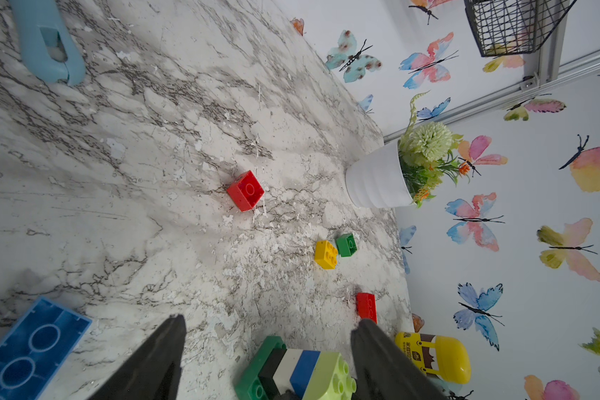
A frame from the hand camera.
In gripper-forward terms, how far away is the small green brick at pixel (253, 387) from the tips in cm? A rough figure will do.
6 cm
Left or right: which way must the jaws travel to line up with the small green brick at pixel (253, 387)?
left
Is the small green brick at pixel (253, 387) higher or lower than the gripper's aim point in the wrist camera, and by what distance in cm? A rough figure will do.
down: 16 cm
